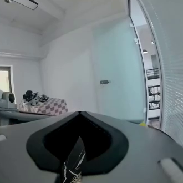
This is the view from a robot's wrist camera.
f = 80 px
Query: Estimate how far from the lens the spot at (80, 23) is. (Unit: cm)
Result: Approx. 168.5 cm.
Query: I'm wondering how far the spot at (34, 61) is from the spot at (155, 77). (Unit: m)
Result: Approx. 3.613 m.
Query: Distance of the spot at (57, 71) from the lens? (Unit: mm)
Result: Approx. 2291 mm.
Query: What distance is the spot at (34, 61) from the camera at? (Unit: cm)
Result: Approx. 239.4 cm.
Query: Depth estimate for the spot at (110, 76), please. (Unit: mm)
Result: Approx. 1713 mm.
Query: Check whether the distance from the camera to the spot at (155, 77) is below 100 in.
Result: Yes.
